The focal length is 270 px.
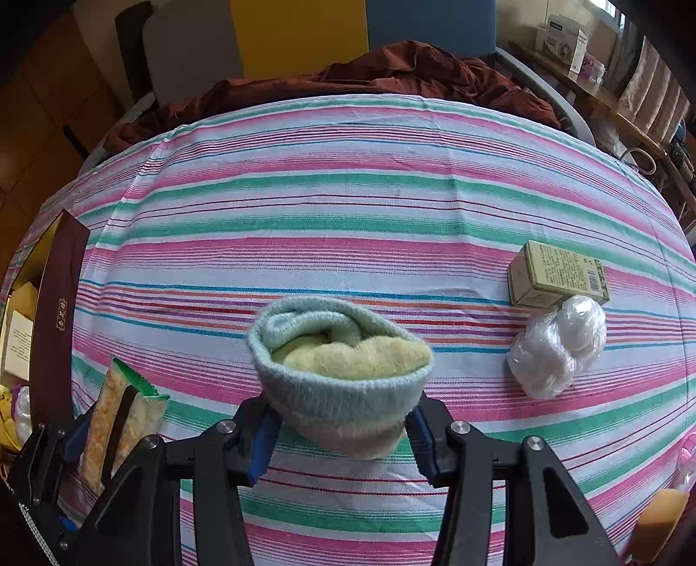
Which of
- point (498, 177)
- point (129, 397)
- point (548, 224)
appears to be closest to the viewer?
point (129, 397)

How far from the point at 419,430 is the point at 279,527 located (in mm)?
100

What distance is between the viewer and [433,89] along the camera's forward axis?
0.312m

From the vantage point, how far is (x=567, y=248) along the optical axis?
0.152 metres

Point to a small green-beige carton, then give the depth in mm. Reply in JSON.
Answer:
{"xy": [558, 274], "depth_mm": 115}

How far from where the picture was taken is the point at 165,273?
0.559 ft

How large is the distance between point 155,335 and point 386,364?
0.163m

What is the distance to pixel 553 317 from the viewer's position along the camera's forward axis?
0.110 metres

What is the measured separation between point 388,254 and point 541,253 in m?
0.095

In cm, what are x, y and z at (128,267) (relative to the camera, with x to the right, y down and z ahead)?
(-18.6, -3.2, 17.7)

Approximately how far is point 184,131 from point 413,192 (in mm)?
314

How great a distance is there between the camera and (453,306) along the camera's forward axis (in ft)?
0.477

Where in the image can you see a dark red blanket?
(391, 73)

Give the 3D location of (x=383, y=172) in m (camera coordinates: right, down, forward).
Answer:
(0.032, -0.102, 0.188)

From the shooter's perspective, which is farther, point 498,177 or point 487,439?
point 498,177

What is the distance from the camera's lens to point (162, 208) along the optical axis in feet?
0.652

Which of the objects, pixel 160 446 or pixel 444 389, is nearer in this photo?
pixel 160 446

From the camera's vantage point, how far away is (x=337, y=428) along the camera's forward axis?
74 mm

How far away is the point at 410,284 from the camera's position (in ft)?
0.500
